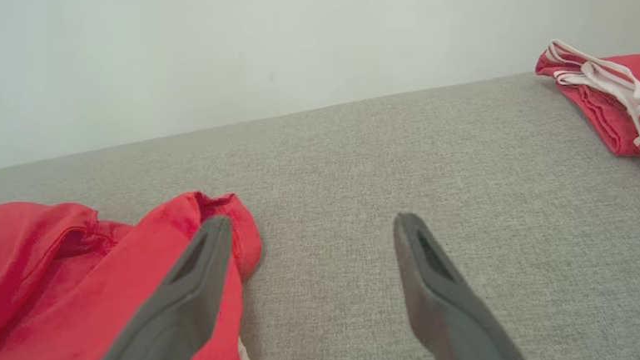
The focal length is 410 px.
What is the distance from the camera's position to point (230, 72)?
583mm

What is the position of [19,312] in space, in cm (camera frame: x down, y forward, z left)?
(7.4, 21.8, 16.7)

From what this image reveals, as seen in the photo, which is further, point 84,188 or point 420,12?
point 420,12

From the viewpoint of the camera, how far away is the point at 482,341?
70mm

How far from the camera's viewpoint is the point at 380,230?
0.765ft

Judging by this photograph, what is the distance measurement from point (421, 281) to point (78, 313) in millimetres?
200

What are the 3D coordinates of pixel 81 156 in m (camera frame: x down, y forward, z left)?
(-0.027, 0.458, 0.266)

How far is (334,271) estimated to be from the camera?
0.703 ft

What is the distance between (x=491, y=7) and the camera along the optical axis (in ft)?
1.69

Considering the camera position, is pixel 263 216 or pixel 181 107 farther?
pixel 181 107

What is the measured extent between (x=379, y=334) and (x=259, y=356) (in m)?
0.06

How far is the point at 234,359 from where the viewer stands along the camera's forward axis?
155 mm

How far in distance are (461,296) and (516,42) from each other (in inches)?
21.39

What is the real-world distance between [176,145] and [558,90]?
1.183 ft

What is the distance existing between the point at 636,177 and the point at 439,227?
11.8 cm

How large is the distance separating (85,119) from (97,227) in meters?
0.45

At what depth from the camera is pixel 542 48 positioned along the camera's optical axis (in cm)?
53.2

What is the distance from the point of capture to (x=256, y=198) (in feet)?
0.94

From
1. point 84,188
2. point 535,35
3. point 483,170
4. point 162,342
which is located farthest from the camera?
point 535,35

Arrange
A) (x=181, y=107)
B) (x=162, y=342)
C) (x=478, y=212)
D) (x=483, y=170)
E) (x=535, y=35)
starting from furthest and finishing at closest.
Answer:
(x=181, y=107) > (x=535, y=35) > (x=483, y=170) > (x=478, y=212) > (x=162, y=342)

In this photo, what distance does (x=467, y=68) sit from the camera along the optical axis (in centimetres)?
55.2

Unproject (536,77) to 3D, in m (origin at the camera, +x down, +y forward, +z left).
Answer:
(-0.097, 0.387, -0.206)

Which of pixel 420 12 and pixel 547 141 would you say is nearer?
pixel 547 141
